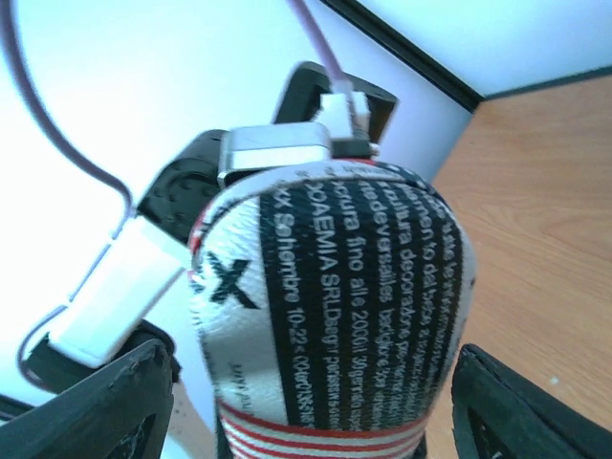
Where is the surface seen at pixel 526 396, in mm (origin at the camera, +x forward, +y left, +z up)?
(65, -39, -30)

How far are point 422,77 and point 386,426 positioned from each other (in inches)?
31.09

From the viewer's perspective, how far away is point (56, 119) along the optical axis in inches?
26.44

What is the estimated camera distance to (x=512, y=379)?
7.1 cm

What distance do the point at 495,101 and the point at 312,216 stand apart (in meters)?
0.720

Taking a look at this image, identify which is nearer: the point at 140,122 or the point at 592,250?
the point at 592,250

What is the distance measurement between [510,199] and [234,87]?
513mm

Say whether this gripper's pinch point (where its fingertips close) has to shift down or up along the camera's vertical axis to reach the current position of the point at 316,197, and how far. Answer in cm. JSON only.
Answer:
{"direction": "up", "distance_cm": 3.8}

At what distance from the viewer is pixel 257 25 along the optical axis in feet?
2.264

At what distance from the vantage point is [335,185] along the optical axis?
0.069 m

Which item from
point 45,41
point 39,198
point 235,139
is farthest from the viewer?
point 39,198

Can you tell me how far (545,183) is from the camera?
1.497 ft

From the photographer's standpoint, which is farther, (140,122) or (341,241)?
(140,122)

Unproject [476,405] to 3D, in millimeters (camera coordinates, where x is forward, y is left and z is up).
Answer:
(81, -37, -39)

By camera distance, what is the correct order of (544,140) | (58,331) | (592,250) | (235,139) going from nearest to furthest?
(235,139), (58,331), (592,250), (544,140)

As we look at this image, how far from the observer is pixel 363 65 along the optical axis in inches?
28.95

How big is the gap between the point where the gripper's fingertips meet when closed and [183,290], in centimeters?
72.0

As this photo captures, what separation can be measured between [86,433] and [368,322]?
2.09 inches

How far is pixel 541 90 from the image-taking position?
1.851 ft

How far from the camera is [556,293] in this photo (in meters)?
0.369

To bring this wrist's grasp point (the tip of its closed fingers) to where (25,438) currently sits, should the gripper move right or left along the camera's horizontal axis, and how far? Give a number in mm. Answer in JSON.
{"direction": "left", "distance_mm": 41}

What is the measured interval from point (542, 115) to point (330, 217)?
0.592 metres

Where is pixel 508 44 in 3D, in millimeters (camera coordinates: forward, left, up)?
(566, -310, 280)

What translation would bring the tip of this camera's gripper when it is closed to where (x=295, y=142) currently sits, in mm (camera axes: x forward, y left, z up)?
(43, 5, 64)

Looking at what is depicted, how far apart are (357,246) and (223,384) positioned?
4.1 centimetres

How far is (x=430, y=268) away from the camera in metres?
0.073

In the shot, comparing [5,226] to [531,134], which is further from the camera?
[5,226]
